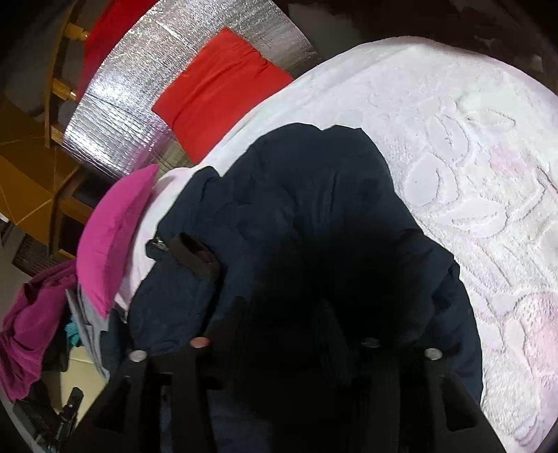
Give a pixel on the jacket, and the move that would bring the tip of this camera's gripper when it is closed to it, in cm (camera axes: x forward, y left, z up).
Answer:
(314, 208), offset (0.6, -1.9, 5.9)

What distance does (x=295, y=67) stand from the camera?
0.586 meters

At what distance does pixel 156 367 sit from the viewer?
6.0 cm

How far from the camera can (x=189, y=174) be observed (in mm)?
480

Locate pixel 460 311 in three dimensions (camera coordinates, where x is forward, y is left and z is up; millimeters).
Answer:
(72, -85, -32)

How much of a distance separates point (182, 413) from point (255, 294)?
11.4 cm

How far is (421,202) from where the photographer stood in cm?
12.1

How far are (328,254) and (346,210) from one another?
0.028 meters

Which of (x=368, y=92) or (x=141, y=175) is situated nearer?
(x=368, y=92)

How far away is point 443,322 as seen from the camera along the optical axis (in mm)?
73

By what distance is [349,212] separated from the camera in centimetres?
11.8

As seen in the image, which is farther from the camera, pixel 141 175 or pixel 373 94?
pixel 141 175

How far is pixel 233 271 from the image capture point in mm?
178

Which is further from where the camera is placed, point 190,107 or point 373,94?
point 190,107

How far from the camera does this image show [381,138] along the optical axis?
0.539 feet

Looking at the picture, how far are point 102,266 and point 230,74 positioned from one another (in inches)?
24.41

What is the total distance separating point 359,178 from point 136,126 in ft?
2.927

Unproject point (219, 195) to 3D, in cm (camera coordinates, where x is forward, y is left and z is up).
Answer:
(23.6, 7.2, 5.6)
